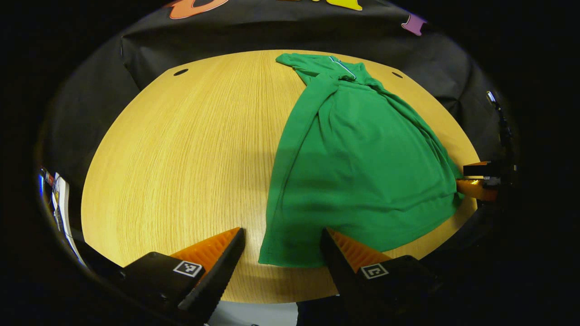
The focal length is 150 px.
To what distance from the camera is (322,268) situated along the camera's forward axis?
0.10m
